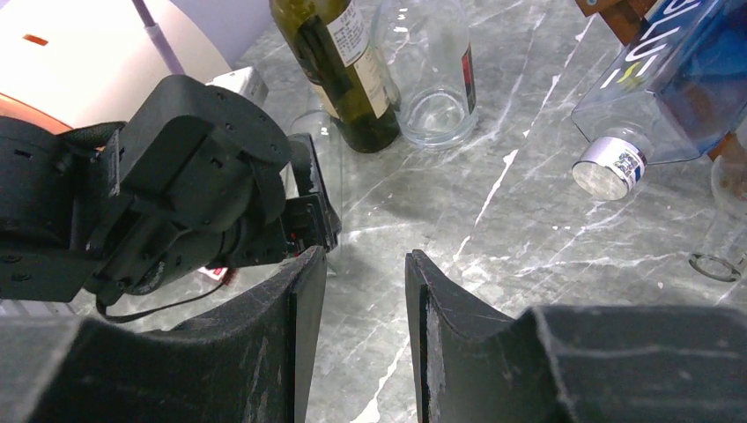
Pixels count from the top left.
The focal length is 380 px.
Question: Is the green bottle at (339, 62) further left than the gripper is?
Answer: Yes.

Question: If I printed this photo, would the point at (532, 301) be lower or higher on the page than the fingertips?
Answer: Lower.

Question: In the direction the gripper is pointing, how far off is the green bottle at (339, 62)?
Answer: About 9.9 in.

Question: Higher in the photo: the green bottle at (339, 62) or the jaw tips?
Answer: The green bottle at (339, 62).

